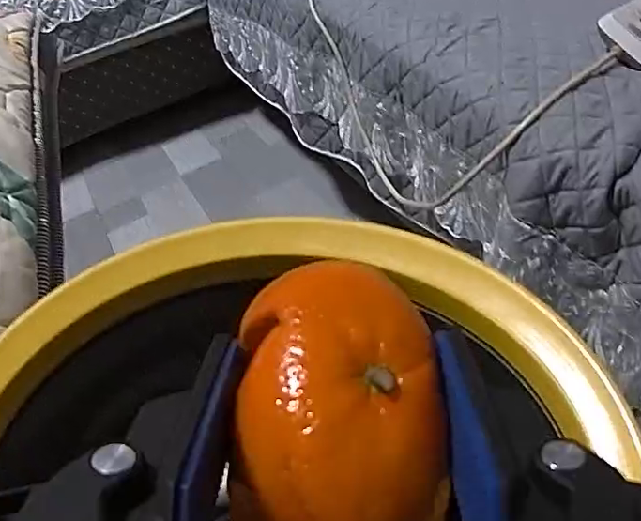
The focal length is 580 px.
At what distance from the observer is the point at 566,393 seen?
0.608 feet

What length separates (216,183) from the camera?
1.17m

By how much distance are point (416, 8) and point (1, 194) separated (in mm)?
520

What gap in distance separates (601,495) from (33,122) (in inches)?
19.12

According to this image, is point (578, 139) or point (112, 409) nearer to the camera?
point (112, 409)

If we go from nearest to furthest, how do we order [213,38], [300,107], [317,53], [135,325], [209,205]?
[135,325], [317,53], [300,107], [209,205], [213,38]

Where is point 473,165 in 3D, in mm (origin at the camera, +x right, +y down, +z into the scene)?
(155, -94, 564)

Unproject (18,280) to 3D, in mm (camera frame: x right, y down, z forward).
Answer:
(-181, 15, 313)

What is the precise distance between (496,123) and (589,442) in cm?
40.2

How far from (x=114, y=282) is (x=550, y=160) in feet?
1.26

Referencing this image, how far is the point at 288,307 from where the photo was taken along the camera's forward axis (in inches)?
4.31

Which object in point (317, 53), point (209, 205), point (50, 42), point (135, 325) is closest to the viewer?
point (135, 325)

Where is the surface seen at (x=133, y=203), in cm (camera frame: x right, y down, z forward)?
(-38.7, -11.4, 114.8)

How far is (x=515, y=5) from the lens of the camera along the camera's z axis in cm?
64.6

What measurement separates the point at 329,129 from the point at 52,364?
68.2 cm

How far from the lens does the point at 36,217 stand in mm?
369

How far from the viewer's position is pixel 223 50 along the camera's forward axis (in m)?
1.15

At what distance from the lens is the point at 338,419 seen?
9.3 cm

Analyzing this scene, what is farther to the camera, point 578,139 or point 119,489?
point 578,139

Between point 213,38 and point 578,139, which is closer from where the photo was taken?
point 578,139

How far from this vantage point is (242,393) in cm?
10.3

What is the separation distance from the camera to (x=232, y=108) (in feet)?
4.44
